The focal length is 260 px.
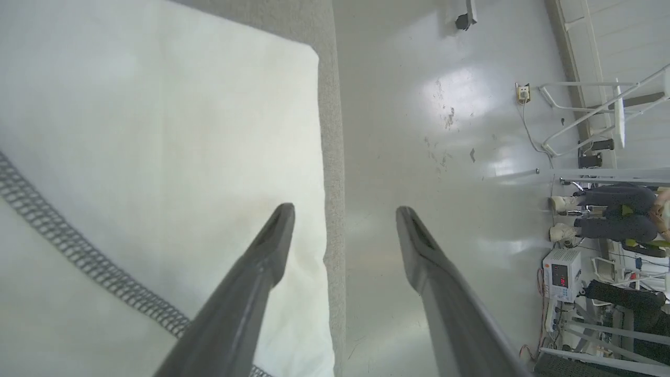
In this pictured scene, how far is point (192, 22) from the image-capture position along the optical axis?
143mm

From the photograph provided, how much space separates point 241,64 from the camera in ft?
0.546

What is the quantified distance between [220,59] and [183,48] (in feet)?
0.070

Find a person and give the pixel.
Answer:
(618,228)

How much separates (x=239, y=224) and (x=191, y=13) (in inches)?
5.04

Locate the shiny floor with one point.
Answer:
[444,156]

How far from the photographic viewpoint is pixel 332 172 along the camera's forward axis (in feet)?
0.761

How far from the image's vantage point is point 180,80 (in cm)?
13.8

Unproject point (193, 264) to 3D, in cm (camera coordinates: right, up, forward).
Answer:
(-8.3, -4.4, 14.9)

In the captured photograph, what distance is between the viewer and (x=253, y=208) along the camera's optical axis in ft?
0.575

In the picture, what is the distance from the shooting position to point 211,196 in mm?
155

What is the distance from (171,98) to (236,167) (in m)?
0.052

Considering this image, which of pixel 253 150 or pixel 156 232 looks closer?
pixel 156 232

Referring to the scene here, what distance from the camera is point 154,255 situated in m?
0.133

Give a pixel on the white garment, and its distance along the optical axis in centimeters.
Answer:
(156, 131), 13.2 centimeters

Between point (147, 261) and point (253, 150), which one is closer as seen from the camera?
point (147, 261)

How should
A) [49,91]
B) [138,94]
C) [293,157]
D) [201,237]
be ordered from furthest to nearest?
[293,157] → [201,237] → [138,94] → [49,91]

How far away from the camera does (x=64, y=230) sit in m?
0.110

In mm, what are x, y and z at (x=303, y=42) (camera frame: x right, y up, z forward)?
(-26, 116, 204)

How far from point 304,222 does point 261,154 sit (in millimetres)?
63
